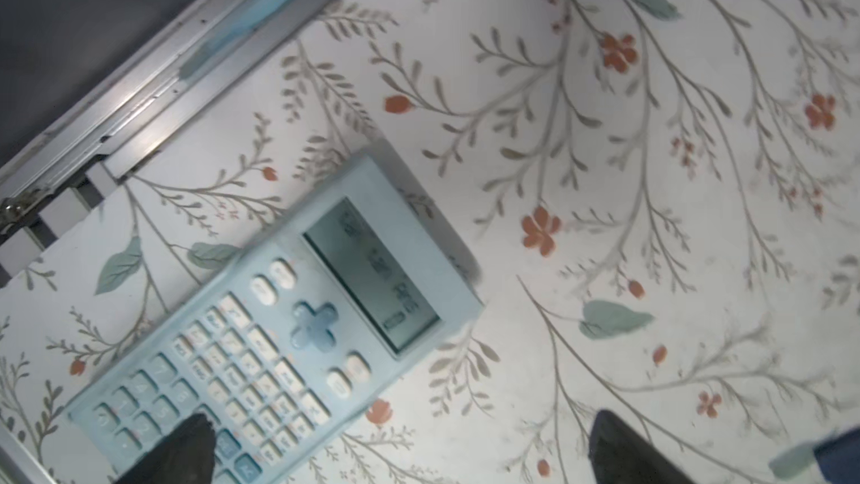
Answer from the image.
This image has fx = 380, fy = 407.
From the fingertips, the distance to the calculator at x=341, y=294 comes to 6.5cm.
